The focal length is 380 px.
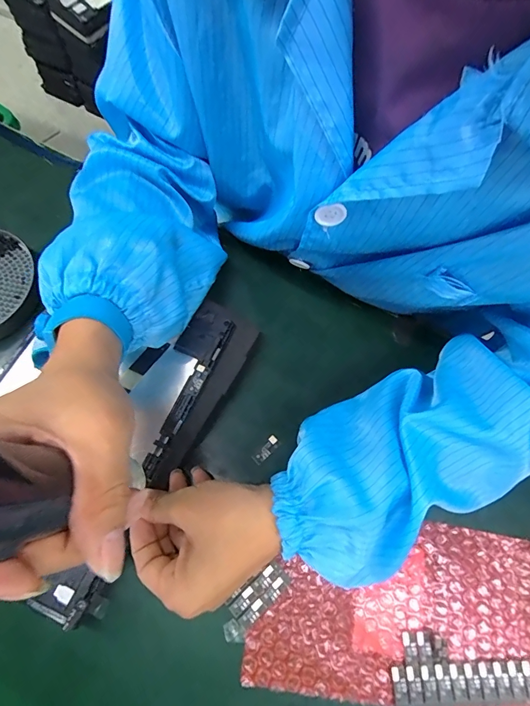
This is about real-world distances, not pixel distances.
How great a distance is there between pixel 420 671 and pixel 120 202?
1.282ft

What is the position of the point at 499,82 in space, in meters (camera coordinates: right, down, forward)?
(0.092, -0.106, 0.150)

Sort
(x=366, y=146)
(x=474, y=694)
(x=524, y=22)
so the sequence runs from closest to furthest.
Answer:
(x=524, y=22) → (x=366, y=146) → (x=474, y=694)

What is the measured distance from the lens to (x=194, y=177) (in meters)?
0.309

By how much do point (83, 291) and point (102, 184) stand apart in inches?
4.36

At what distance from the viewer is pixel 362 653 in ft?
0.858

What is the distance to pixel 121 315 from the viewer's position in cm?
24.5

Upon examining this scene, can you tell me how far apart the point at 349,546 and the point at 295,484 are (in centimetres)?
4.7

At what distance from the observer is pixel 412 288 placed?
0.918 ft

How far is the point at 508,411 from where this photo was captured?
0.759ft

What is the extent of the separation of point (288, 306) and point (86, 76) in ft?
3.961

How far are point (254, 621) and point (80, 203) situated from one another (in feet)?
1.066

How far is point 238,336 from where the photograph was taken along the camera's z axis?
0.326 m

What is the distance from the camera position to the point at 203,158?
0.989 ft

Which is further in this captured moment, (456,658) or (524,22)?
(456,658)

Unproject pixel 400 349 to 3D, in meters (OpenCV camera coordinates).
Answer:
(0.125, -0.003, 0.353)

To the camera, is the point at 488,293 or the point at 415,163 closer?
the point at 415,163

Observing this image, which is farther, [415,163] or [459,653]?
[459,653]

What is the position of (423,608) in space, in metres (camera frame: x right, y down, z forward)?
(0.113, 0.183, 0.273)

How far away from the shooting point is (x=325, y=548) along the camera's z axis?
226 mm

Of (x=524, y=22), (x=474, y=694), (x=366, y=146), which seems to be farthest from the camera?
(x=474, y=694)

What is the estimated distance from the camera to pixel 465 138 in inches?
6.49

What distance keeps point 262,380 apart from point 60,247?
18.4cm
